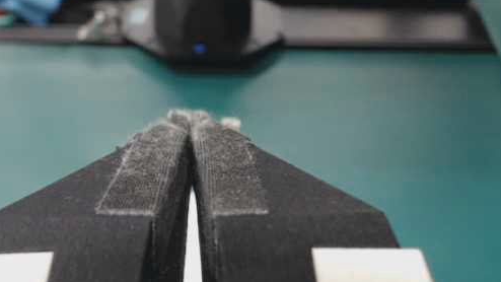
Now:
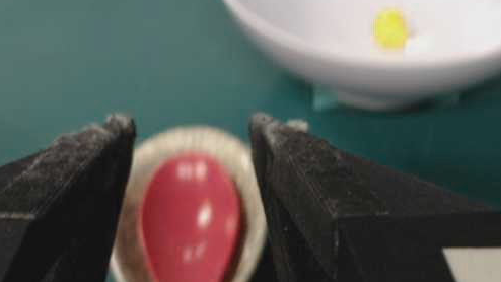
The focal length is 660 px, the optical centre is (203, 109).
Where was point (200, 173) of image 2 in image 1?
out of view
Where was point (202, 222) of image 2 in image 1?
out of view
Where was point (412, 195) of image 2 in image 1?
on the gripper
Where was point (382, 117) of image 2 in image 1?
out of view
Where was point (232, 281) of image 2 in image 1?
out of view
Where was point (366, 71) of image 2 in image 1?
out of view
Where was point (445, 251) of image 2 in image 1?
on the gripper
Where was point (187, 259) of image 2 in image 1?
out of view
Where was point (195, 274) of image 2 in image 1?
out of view
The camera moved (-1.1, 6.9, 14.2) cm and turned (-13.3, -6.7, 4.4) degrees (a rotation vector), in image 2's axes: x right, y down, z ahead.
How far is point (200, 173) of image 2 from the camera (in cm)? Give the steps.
In image 1: out of view, so can't triangulate
Depth: about 25.6 cm
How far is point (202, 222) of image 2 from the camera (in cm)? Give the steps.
In image 1: out of view, so can't triangulate
Depth: about 24.7 cm
